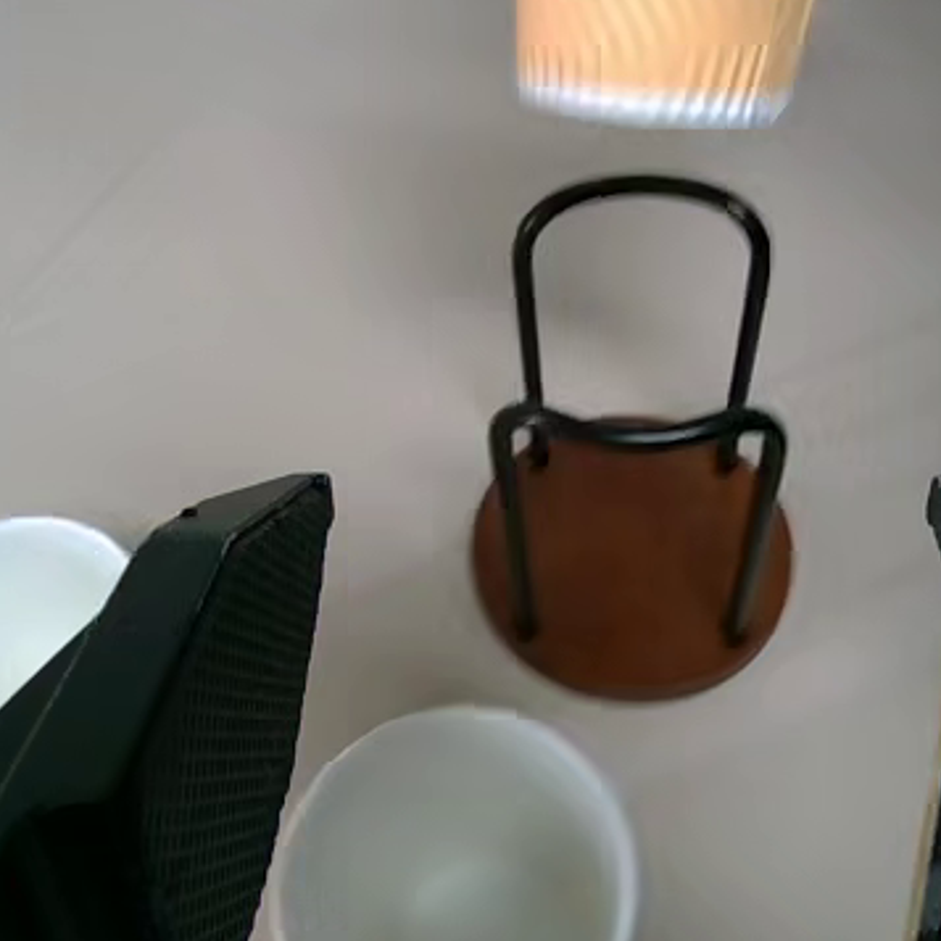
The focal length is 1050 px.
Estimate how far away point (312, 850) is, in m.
0.232
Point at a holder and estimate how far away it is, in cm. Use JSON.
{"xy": [649, 575], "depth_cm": 33.8}
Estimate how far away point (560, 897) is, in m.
0.276
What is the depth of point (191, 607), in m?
0.071
